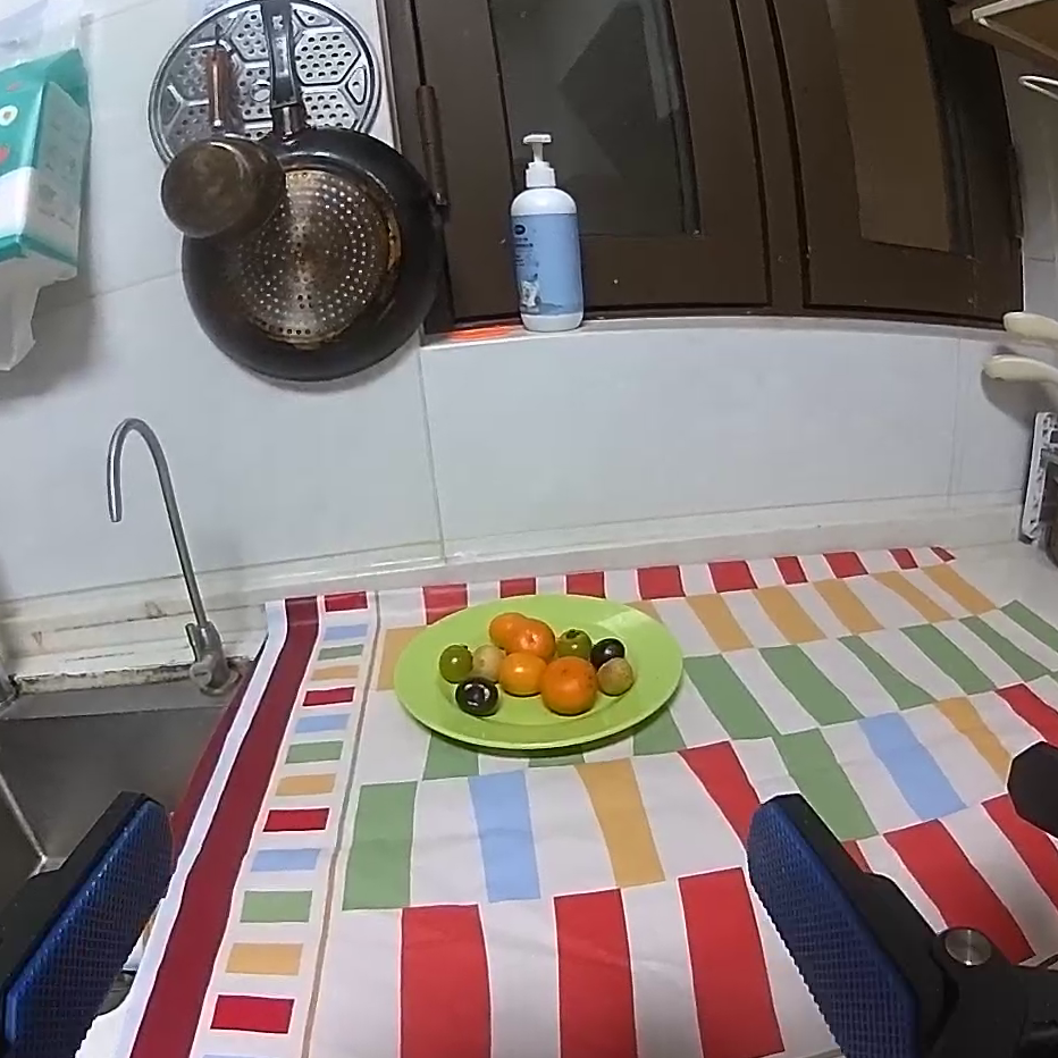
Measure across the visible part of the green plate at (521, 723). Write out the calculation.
Actual size ≈ 21.5 cm
Edges: (395, 674), (680, 674)
Size in pixels = 680 − 395 = 285 px
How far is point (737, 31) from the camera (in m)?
0.50
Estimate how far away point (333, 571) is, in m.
0.67
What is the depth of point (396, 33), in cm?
50.6
